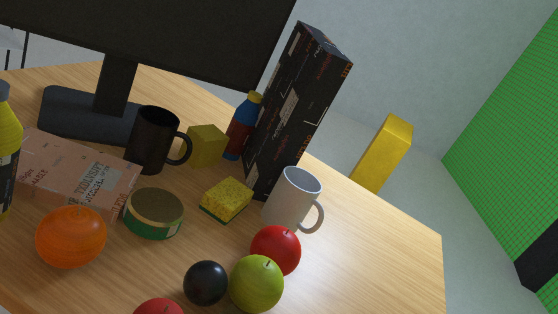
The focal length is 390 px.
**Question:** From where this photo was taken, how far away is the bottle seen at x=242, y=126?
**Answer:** The bottle seen at x=242, y=126 sits about 796 mm away.

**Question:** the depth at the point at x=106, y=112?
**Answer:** Estimated at 748 mm.

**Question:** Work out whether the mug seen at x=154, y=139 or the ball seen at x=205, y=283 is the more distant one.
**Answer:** My answer is the mug.

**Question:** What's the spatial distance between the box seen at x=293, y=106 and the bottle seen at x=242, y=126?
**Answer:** Approximately 158 mm.

